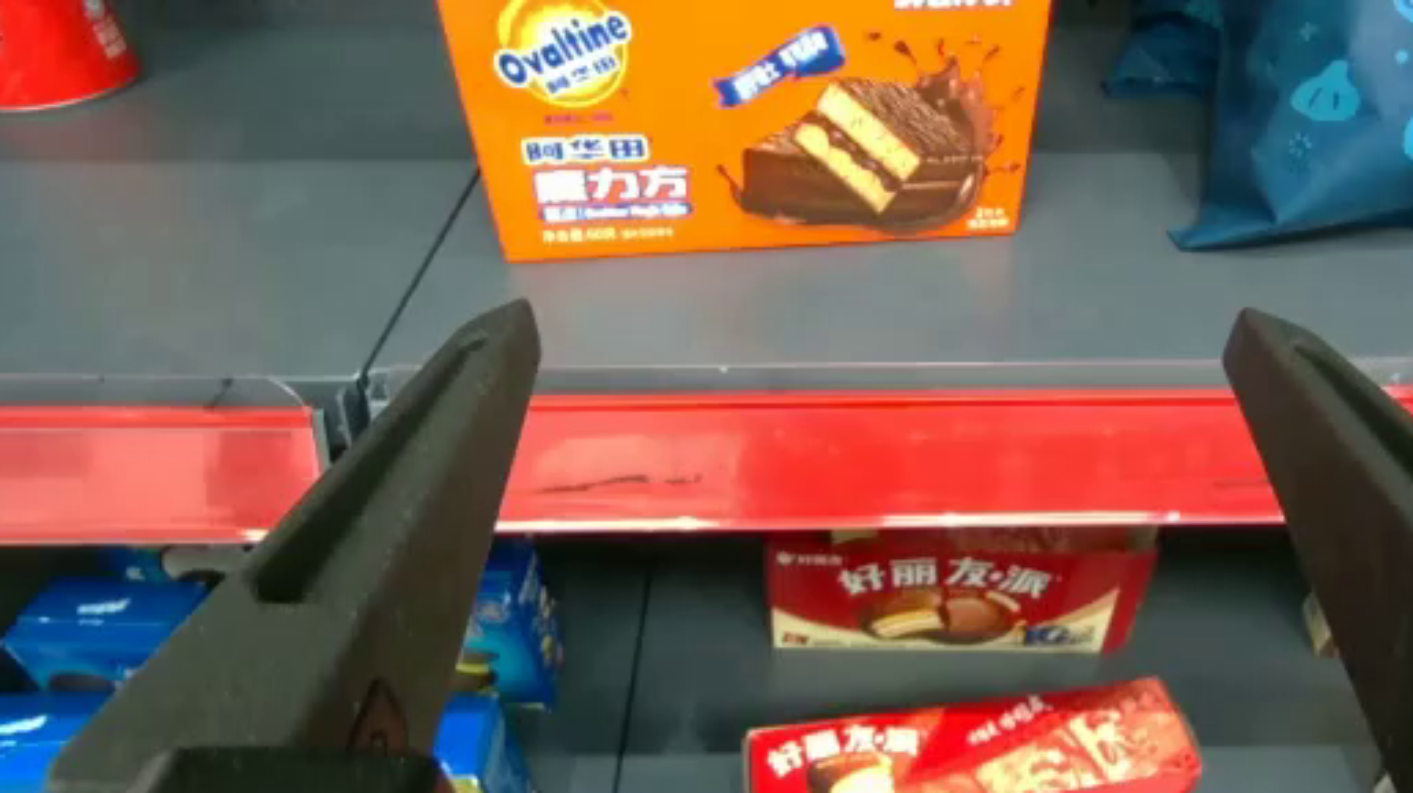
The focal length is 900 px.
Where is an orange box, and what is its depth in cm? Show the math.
Pixel: (753, 69)
Opposite edges: (459, 86), (1038, 72)
Size in pixels = sqrt((1038 - 459)^2 + (86 - 72)^2) = 579 px
Real size: about 17.7 cm
Depth = focal length * real size / size in pixels = 900 * 17.7 / 579 = 27.5 cm
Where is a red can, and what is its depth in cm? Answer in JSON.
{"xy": [39, 45], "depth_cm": 39.3}
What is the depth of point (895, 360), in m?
0.261
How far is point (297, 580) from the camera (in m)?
0.078
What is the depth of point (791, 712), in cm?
62.6
